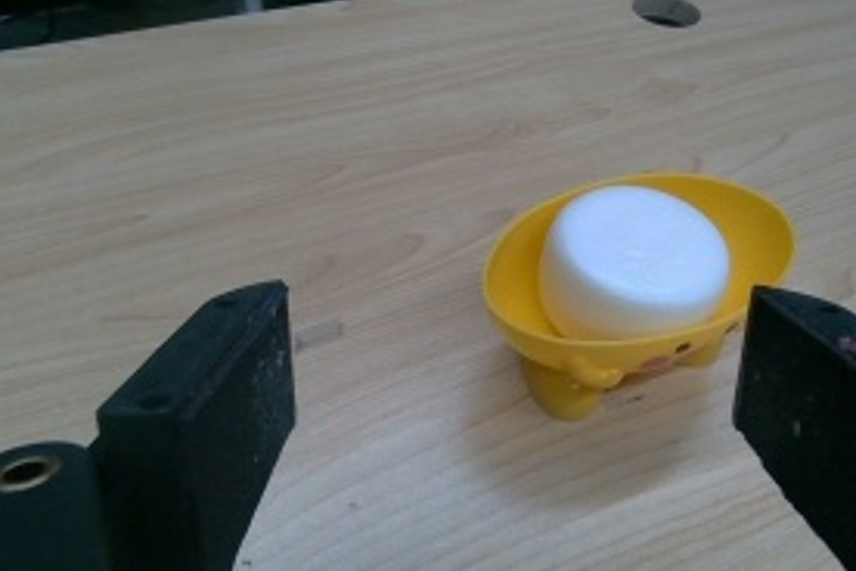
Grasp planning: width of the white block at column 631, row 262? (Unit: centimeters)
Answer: 6.4 cm
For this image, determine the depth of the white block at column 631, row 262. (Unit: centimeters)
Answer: 22.8 cm
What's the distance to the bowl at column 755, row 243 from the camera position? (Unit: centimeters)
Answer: 26.3 cm
